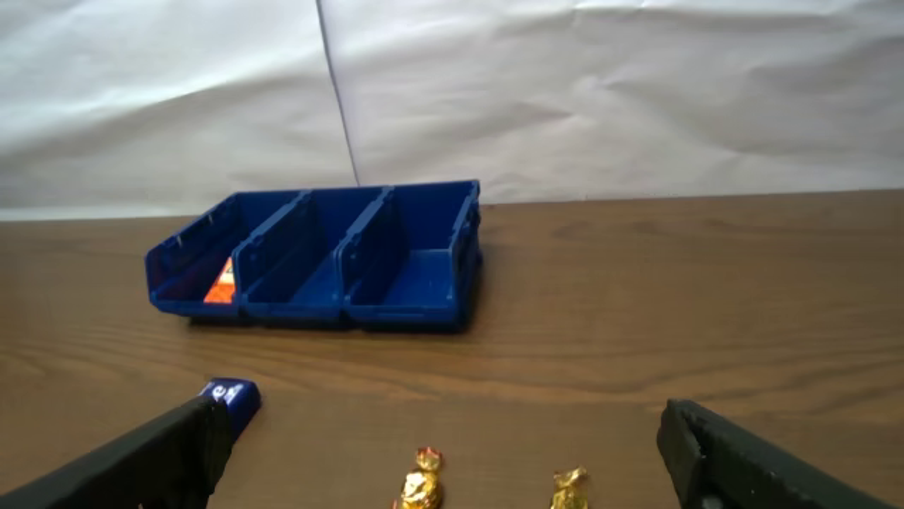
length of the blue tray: 0.31 m
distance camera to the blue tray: 0.40 m
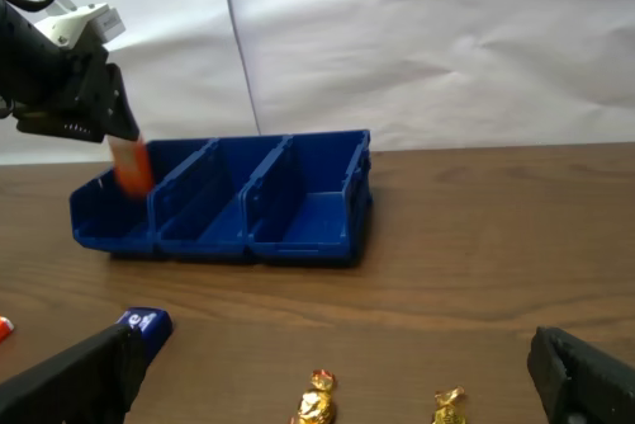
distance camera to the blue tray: 0.40 m
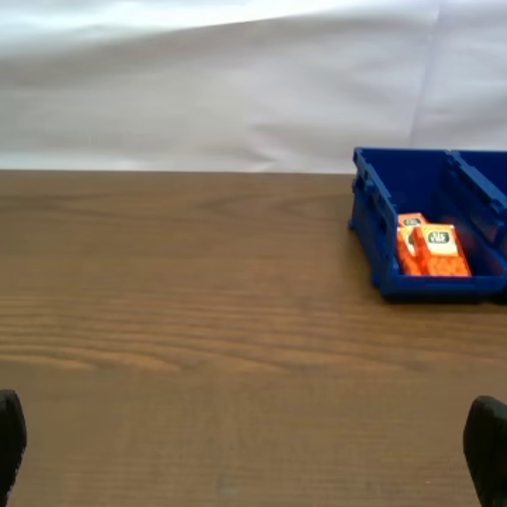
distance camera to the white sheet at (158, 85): 0.54 m
